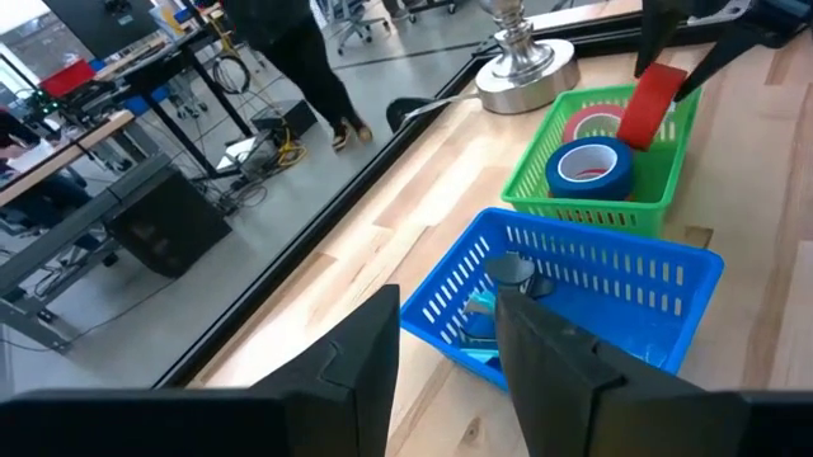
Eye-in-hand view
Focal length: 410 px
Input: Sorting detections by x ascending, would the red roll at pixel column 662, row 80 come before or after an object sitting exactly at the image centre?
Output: after
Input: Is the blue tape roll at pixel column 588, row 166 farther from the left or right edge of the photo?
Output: left
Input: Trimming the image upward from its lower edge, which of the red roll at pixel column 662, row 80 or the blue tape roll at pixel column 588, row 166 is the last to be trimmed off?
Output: the red roll
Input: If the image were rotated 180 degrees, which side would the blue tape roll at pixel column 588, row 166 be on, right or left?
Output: left
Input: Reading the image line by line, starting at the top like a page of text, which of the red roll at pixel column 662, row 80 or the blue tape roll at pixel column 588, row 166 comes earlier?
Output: the red roll
